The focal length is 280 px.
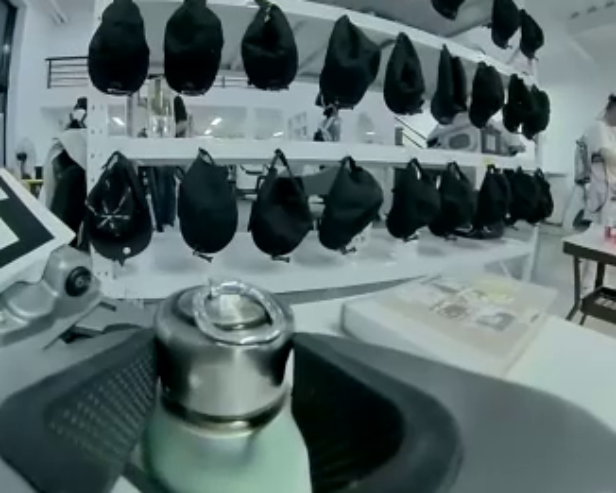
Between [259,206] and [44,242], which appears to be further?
[259,206]

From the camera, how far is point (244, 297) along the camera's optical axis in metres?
0.113

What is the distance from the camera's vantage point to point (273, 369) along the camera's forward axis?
107mm

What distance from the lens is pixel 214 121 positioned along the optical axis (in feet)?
13.117

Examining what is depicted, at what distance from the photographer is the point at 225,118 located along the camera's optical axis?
13.303 ft

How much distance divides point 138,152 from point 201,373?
0.642 metres

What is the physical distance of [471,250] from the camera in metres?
1.272

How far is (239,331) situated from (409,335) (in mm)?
233

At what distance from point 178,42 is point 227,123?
4.014 m

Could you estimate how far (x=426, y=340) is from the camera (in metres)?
0.280

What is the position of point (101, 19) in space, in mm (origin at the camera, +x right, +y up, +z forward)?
(-462, 528, 418)

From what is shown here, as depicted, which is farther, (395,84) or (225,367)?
(395,84)

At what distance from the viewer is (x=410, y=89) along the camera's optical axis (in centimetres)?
79.8

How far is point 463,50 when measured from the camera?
940 mm

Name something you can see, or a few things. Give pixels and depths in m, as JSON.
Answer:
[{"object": "lid", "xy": [222, 357], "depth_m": 0.096}]

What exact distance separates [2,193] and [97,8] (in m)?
0.707

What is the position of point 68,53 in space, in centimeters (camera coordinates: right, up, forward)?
(-477.1, 389.7, 364.7)

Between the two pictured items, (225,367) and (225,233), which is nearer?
(225,367)
